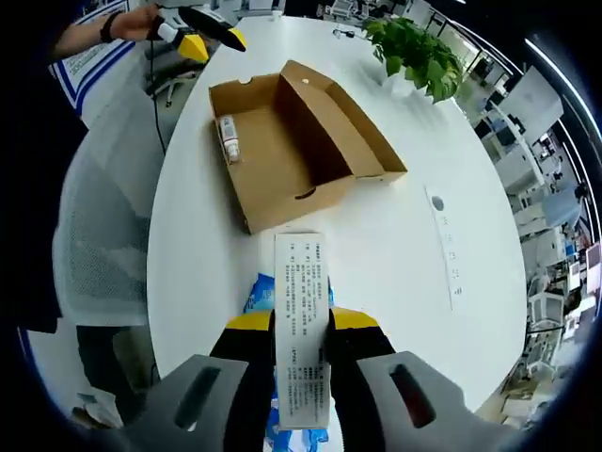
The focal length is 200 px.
Determine the distance from the white printed carton at pixel (302,330) to the socket strip at pixel (451,254). Use mm.
Answer: 415 mm.
For this image, determine the depth of the brown cardboard shoe box at pixel (301,141). Use mm.
Answer: 363 mm.
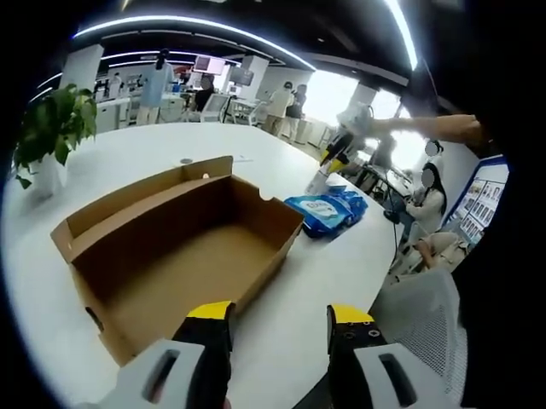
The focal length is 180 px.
Determine the distance from the round white table at pixel (316,280) to the open brown cardboard shoe box at pixel (171,255). Use mm.
Answer: 242 mm.
For this image, determine the depth of the round white table at pixel (316,280). Use mm.
Answer: 299 mm.
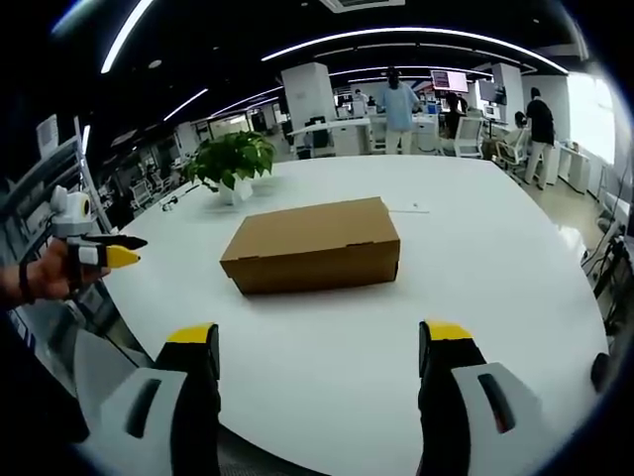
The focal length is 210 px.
Determine the distance from the shoe box at pixel (315,246) to the spot at (373,233). Use mm.
Answer: 90 mm.
For this image, determine the depth of the spot at (465,198). Use mm.
Answer: 513 mm.
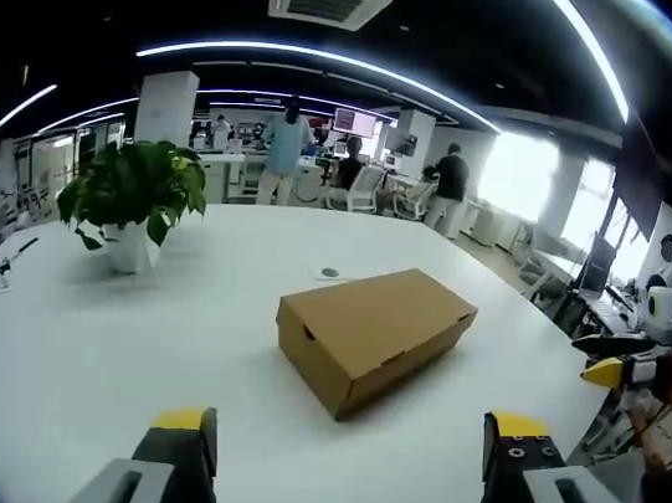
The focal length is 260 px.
Determine the distance from the potted green plant at pixel (134,205) to the brown cardboard shoe box at pixel (374,333). Use mm.
Answer: 472 mm.
For this image, determine the depth of the potted green plant at pixel (134,205). Use mm.
Answer: 378 mm.
